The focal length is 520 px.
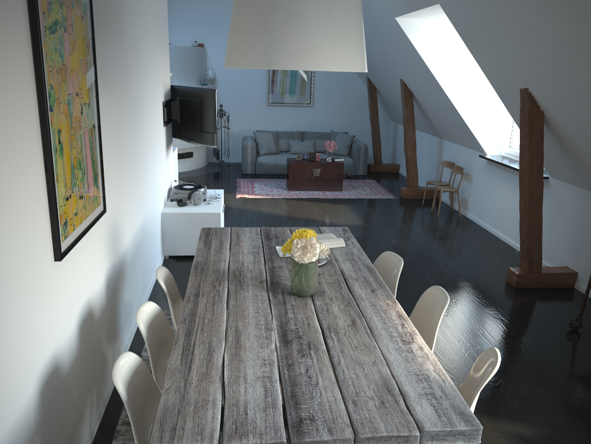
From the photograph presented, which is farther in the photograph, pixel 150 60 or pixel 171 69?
pixel 171 69

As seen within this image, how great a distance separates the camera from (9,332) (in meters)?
1.79

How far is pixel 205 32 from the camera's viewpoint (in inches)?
405

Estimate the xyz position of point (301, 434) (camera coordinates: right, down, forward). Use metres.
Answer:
(0.02, 0.71, 1.73)

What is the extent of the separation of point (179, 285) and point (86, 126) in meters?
2.43

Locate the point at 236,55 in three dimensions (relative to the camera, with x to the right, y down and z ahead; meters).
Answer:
(-0.26, -0.74, 2.31)

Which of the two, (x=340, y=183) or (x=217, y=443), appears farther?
(x=340, y=183)

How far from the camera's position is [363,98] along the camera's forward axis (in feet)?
36.1

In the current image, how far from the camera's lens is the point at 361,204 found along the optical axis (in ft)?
26.0

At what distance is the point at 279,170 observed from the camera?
9.92 metres

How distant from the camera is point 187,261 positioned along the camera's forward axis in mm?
5389

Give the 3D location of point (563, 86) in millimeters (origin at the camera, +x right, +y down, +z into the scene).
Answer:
(2040, -1028, 3927)

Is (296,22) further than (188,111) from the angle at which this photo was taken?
No

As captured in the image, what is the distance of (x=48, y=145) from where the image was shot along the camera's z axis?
6.88ft

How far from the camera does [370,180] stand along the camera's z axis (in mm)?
9618

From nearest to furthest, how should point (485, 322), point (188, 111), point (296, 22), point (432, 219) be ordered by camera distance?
1. point (296, 22)
2. point (485, 322)
3. point (188, 111)
4. point (432, 219)

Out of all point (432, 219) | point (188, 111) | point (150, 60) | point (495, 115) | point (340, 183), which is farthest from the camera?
point (340, 183)

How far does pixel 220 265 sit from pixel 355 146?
7.26m

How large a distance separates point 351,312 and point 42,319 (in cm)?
141

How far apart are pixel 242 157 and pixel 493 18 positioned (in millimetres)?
6258

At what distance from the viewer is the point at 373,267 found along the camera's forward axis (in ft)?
10.6

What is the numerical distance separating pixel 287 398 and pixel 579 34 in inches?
117

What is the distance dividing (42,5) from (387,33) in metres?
5.64
